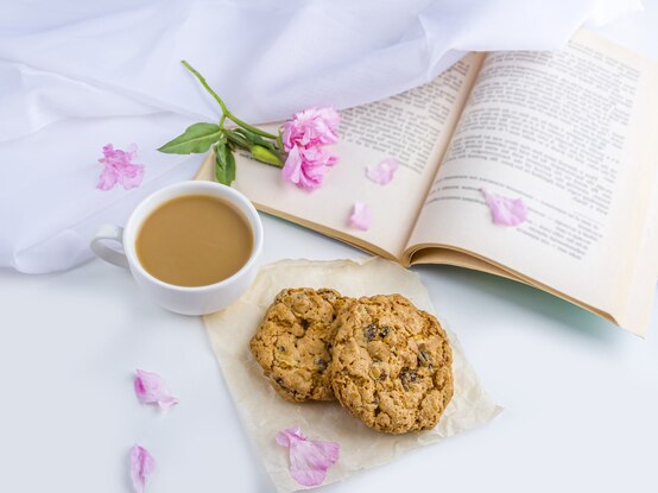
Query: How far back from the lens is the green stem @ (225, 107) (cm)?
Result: 77.5cm
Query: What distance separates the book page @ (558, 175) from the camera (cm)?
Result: 74.5cm
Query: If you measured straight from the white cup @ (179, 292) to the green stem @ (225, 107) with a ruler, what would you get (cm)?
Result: 15.6cm
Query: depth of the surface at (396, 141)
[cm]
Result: 78.3cm
